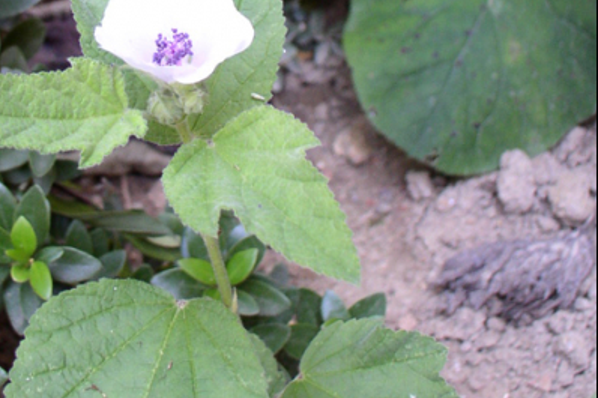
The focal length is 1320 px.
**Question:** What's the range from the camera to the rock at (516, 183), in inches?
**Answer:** 18.6

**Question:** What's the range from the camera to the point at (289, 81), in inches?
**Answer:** 21.1

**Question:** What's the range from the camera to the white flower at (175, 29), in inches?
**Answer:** 11.2

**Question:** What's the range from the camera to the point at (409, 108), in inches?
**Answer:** 19.5

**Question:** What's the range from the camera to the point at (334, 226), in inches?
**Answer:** 10.6

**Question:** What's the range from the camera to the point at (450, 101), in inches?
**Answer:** 19.5

